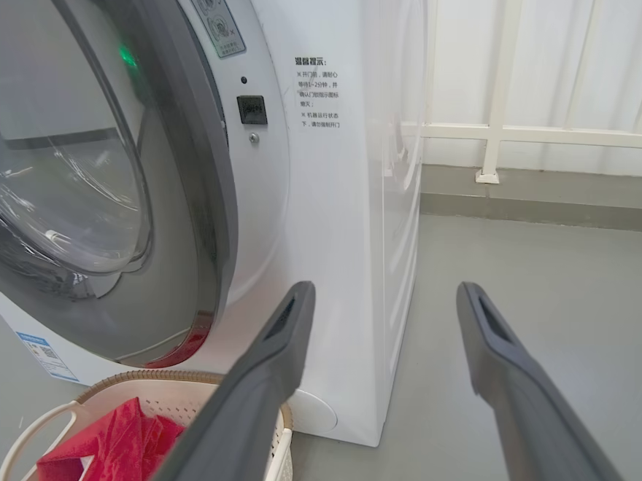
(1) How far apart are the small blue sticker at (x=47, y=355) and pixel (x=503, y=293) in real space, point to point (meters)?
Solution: 0.894 m
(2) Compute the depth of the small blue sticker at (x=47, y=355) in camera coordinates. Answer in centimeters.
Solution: 64.4 cm
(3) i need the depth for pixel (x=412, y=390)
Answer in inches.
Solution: 23.2 in
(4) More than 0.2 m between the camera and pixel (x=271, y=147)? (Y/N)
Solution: Y
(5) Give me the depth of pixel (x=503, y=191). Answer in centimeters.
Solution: 108.7 cm
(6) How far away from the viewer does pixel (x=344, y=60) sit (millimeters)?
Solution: 249 mm
